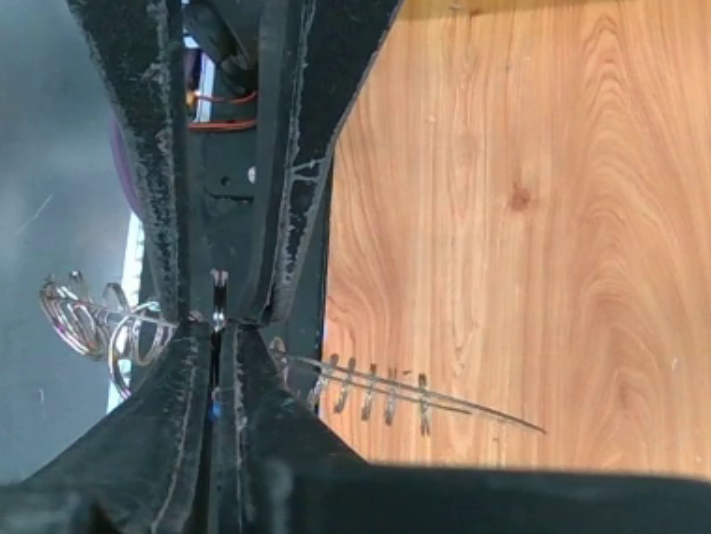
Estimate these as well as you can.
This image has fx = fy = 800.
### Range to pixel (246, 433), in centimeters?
~9.2 centimeters.

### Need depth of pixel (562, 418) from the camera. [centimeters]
~48.5 centimeters.

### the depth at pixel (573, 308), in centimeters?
~49.9 centimeters.

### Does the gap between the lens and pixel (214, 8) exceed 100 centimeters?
No.

